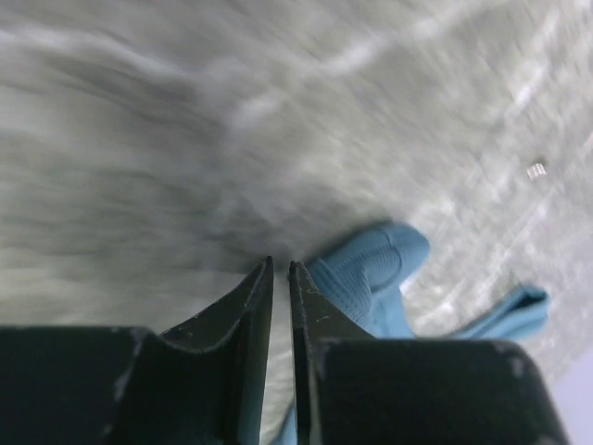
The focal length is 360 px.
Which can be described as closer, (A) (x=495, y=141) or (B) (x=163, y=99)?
(B) (x=163, y=99)

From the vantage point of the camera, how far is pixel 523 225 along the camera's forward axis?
251 millimetres

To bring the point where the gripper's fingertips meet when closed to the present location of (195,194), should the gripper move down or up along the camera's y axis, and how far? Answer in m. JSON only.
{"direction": "up", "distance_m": 0.028}

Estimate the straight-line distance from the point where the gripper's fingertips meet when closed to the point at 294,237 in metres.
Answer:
0.01

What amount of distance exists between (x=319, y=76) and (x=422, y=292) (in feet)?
0.53

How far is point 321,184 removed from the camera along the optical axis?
5.66 inches

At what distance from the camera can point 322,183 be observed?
14.4 centimetres

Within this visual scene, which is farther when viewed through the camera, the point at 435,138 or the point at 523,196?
the point at 523,196

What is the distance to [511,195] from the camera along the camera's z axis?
0.22 m

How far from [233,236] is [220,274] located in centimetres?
1.8

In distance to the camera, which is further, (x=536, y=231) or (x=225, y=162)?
(x=536, y=231)

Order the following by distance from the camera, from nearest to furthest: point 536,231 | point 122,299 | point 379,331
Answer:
point 122,299, point 379,331, point 536,231

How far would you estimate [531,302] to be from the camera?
0.997ft

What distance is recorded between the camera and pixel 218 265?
140 mm

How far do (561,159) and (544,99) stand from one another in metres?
0.06

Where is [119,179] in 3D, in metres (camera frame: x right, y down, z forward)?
(-0.052, -0.013, 0.106)

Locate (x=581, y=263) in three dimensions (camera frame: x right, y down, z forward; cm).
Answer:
(28.7, 3.9, 36.0)

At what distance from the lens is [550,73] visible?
0.18m

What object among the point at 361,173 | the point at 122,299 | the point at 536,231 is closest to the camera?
the point at 122,299

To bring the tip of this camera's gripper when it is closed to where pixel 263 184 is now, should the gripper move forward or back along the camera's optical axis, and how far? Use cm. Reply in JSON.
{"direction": "back", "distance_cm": 1.8}

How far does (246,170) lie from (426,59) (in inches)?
3.20

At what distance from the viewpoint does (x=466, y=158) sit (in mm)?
181

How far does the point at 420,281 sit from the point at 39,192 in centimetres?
19.6

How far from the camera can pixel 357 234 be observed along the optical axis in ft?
0.56

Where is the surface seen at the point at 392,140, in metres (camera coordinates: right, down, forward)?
(0.040, -0.035, 0.150)

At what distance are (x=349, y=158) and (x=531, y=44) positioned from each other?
0.10 m

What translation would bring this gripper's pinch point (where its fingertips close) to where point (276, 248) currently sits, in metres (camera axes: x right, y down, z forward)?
(-0.002, -0.008, 0.001)
